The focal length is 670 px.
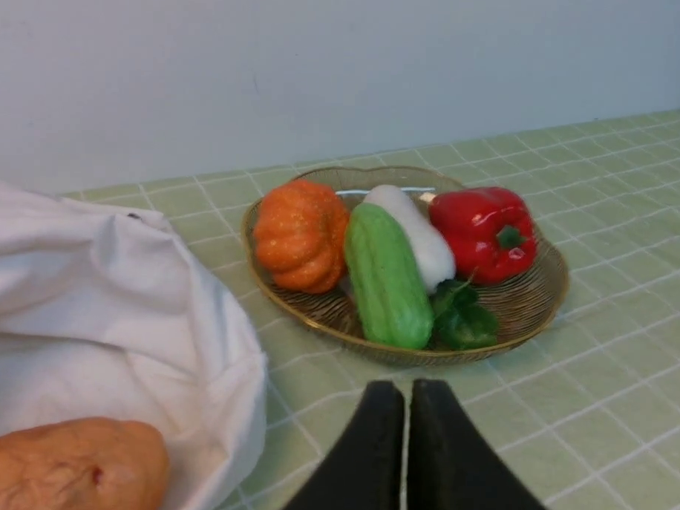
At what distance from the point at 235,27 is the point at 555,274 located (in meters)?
0.328

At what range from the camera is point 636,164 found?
790mm

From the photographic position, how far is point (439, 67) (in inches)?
27.26

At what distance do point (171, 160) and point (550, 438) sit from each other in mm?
398

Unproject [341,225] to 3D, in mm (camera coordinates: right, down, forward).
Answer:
(1, -21, 477)

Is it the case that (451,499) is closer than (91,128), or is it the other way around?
(451,499)

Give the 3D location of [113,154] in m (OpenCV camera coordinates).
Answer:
(-0.189, -0.084, 0.584)

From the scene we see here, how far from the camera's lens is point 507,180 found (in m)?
0.713

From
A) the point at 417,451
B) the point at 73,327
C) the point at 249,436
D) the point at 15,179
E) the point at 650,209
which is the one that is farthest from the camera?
the point at 650,209

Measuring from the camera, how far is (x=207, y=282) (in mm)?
372

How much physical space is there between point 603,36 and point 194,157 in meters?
0.502

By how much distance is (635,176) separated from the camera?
0.762m

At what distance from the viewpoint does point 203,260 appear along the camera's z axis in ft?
1.722

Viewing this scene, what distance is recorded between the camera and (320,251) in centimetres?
45.6

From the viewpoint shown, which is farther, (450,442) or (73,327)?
(73,327)

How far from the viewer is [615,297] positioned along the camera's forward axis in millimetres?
555

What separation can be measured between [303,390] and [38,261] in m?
0.168

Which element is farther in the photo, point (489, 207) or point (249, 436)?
point (489, 207)

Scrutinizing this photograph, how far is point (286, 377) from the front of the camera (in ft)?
1.414

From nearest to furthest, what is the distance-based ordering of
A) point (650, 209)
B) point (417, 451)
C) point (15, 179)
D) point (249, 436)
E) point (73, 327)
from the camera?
point (417, 451) < point (249, 436) < point (73, 327) < point (15, 179) < point (650, 209)

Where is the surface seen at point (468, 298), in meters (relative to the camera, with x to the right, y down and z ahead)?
(0.091, 0.031, 0.473)

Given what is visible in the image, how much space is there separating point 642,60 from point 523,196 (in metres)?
0.315

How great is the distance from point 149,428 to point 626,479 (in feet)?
0.911
